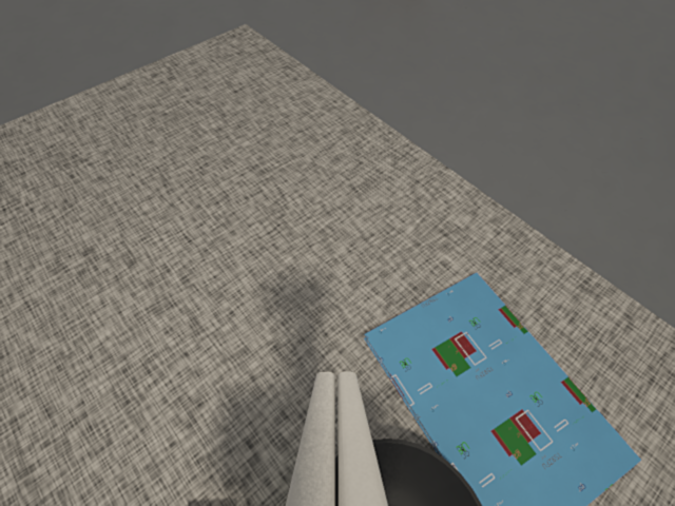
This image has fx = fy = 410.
### Is the book @ (498, 402) further away from the camera than the spot at (192, 254)? Reply YES or NO.
NO

### depth check: the spot at (104, 461) beyond the spot at (170, 25)? Reply YES or NO.
NO

### I'd like to know which is nearer the camera: the spot at (55, 240) or the spot at (55, 39).
The spot at (55, 240)

### Depth-wise, how much farther is the spot at (228, 26) than the spot at (499, 89)?
Around 28.9 cm

### Not the pixel distance, the real one: how far is the spot at (170, 25) from the book @ (498, 402)?
Around 253.7 cm

